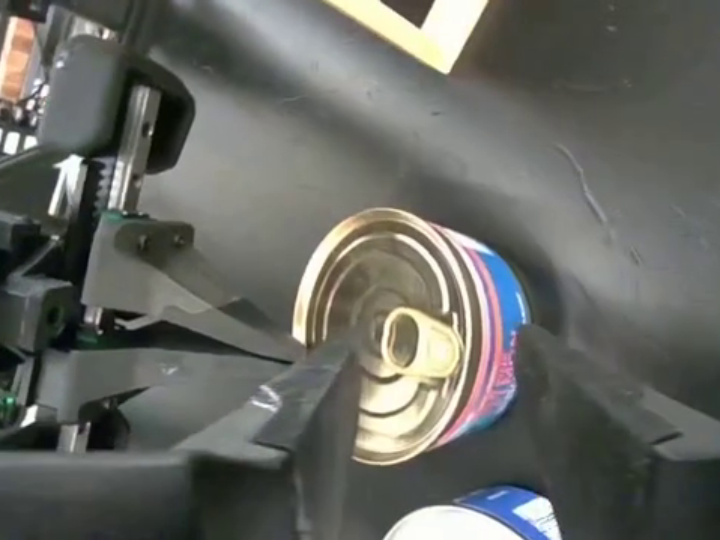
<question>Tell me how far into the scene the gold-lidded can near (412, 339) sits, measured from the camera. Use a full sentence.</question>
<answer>The depth of the gold-lidded can near (412, 339) is 15.3 centimetres.</answer>
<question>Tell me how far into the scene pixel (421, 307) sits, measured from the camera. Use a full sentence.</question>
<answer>The depth of pixel (421, 307) is 15.3 centimetres.</answer>
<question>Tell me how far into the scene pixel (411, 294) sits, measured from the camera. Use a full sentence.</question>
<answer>The depth of pixel (411, 294) is 15.7 centimetres.</answer>
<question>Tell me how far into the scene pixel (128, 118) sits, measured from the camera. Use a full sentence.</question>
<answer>The depth of pixel (128, 118) is 18.4 centimetres.</answer>
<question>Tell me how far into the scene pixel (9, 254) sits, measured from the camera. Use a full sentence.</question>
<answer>The depth of pixel (9, 254) is 17.2 centimetres.</answer>
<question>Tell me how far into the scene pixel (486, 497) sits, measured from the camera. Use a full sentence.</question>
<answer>The depth of pixel (486, 497) is 15.5 centimetres.</answer>
